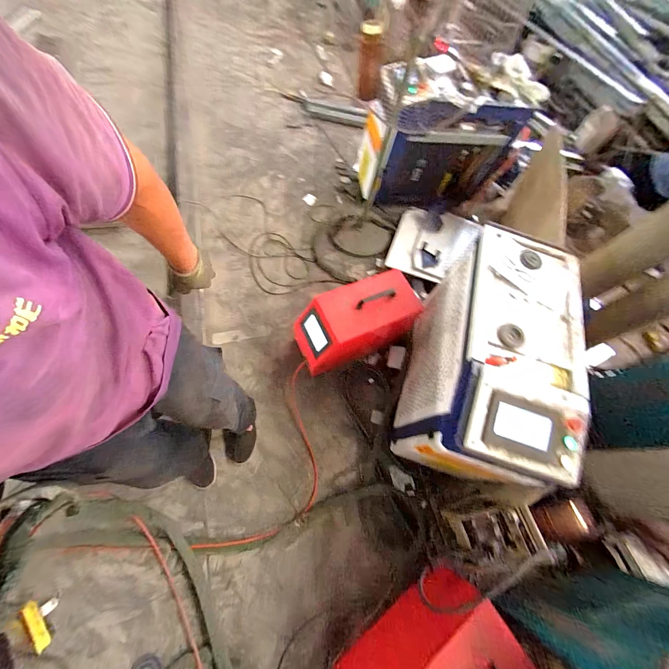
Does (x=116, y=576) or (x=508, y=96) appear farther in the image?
(x=508, y=96)

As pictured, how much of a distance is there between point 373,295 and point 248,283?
2.598 feet

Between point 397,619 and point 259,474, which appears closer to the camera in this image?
point 397,619

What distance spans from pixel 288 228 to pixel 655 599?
230.3cm

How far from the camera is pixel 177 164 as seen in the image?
1895mm

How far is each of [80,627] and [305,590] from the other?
31.83 inches

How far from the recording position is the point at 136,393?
0.460m

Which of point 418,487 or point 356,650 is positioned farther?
point 418,487

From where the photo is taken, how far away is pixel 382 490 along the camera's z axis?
4.234ft

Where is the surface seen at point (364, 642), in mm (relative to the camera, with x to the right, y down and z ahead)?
(107, 1098, 1006)

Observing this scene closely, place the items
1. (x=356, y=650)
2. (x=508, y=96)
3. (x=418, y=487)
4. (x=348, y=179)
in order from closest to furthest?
(x=356, y=650), (x=418, y=487), (x=508, y=96), (x=348, y=179)

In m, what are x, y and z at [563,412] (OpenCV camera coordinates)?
(0.657, 0.224, 0.809)

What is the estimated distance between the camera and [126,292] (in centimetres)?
39.7

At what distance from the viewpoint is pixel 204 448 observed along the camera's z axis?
1.077 meters

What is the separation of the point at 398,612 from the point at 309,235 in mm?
1906

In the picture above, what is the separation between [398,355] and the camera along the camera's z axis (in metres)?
1.513

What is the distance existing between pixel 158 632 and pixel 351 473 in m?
0.898

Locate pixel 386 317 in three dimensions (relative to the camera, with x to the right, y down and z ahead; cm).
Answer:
(23.8, -7.6, 128.0)

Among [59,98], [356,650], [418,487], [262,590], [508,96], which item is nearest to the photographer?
[59,98]

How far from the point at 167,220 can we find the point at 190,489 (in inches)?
47.49

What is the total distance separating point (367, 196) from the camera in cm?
199.1

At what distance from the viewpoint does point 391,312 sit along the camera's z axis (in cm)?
127.4

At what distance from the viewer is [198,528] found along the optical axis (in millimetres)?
1161
